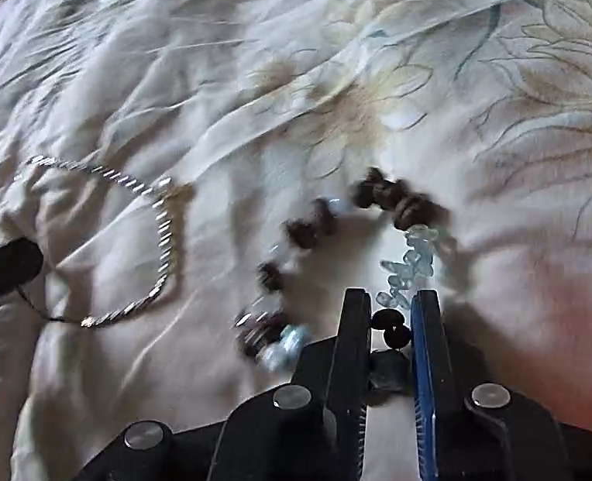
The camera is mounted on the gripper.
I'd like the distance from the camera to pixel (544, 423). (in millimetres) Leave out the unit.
65
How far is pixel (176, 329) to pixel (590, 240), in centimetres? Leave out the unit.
13.6
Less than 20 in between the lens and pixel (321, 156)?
yep
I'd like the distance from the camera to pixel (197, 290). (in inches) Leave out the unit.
6.6
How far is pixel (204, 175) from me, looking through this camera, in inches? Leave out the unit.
7.4
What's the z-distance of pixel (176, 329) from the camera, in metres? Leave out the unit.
0.166
